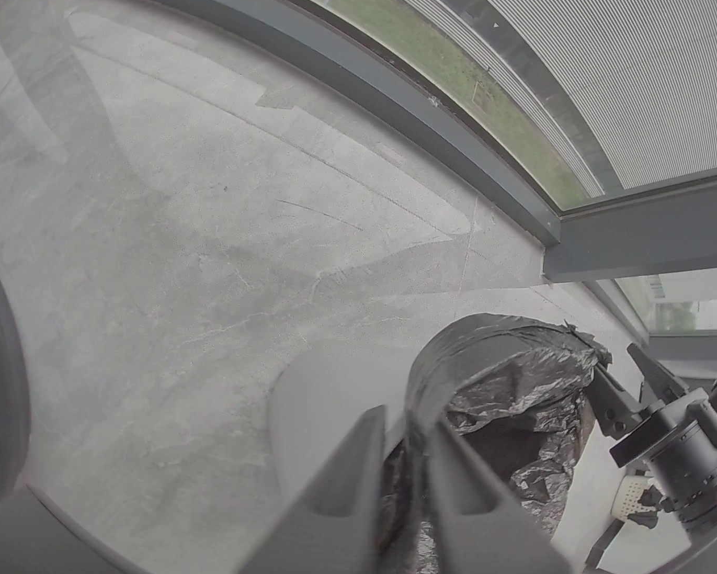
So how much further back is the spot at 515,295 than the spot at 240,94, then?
Around 20.0 cm
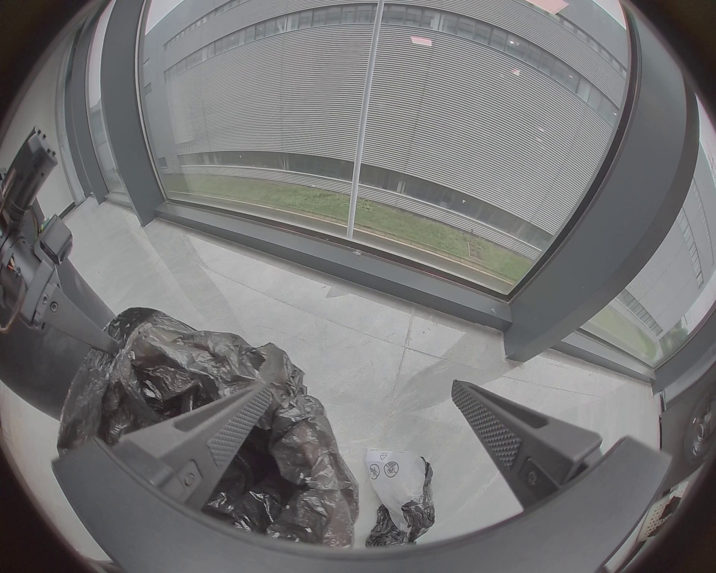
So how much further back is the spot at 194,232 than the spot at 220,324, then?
Around 17.4 cm
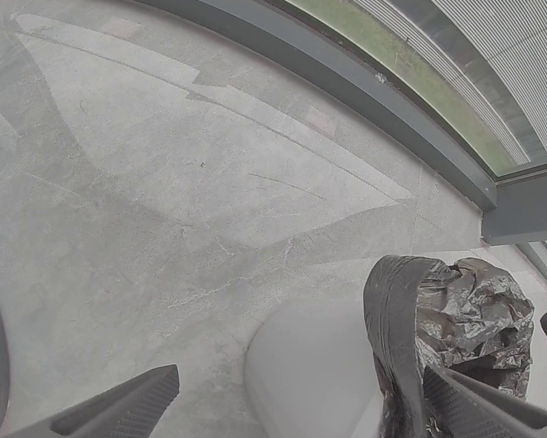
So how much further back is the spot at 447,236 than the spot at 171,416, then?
Around 20.8 cm
